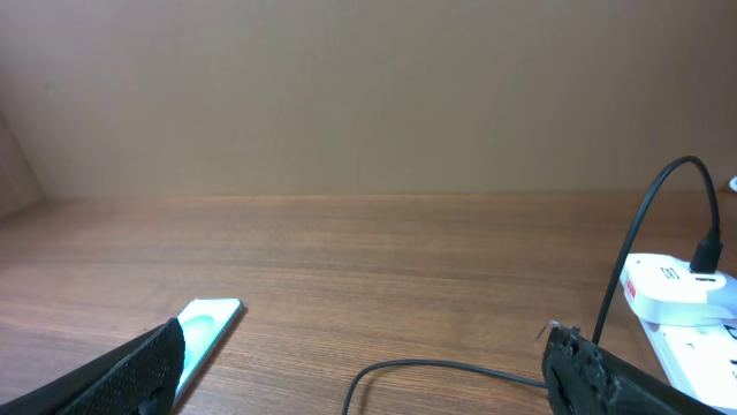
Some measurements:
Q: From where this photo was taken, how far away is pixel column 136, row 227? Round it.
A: about 66 centimetres
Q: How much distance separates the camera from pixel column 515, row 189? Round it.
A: about 60 centimetres
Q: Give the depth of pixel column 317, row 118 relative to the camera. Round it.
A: about 63 centimetres
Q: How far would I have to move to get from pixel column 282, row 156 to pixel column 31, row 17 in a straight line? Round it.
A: about 53 centimetres
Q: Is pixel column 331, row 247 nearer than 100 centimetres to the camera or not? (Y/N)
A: Y
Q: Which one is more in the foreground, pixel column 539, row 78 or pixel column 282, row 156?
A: pixel column 539, row 78
